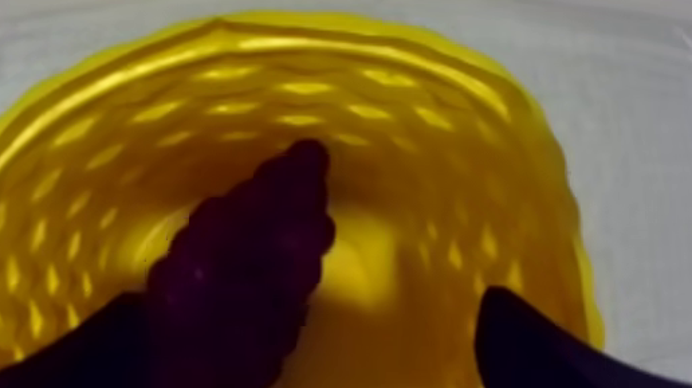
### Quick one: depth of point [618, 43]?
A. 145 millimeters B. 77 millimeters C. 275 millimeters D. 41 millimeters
C

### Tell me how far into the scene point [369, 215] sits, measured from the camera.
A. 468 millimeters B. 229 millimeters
B

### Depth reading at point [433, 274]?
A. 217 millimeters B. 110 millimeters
A

